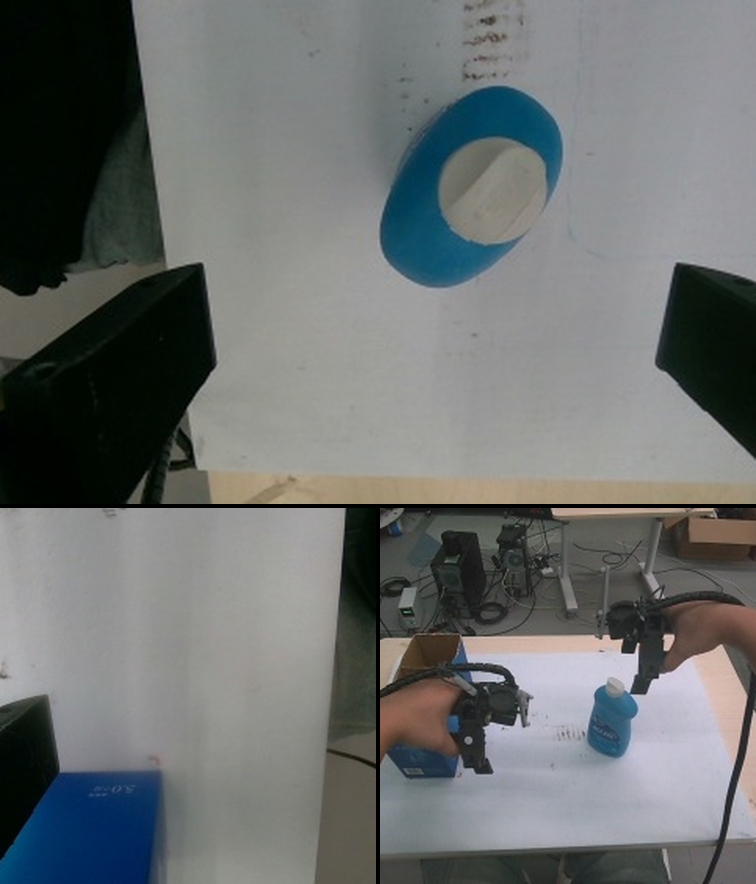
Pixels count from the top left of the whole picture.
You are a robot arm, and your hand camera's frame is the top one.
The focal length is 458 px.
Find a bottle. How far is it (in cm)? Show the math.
Location: (427, 238)
Opposite edges: (399, 272), (539, 104)
Size in the image = sqrt((539 - 399)^2 + (272 - 104)^2) = 219 px
Physical size ≈ 8.2 cm
Depth = focal length * physical size / size in the image = 458 * 8.2 / 219 = 17.1 cm
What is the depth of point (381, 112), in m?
0.315
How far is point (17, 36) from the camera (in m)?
0.334
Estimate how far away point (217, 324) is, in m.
0.360
